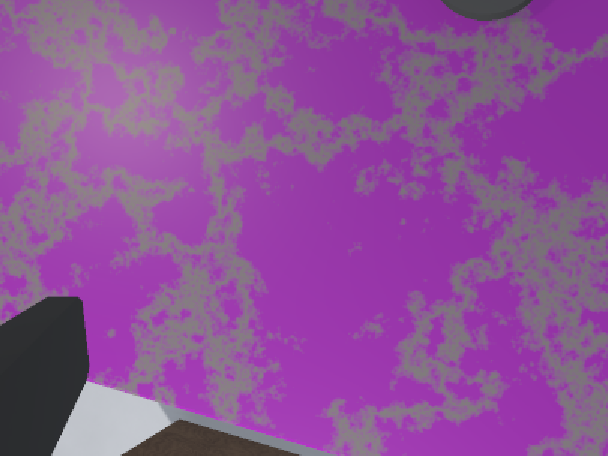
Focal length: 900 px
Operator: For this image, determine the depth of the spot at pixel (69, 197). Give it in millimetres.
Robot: 441 mm
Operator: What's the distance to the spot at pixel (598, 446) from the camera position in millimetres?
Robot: 389 mm
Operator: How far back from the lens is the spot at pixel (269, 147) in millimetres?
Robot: 419 mm
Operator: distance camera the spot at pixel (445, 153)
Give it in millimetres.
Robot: 402 mm
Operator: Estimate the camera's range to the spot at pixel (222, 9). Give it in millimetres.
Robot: 424 mm
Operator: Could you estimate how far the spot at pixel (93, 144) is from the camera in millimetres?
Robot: 438 mm
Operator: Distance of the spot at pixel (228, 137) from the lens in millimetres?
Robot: 424 mm
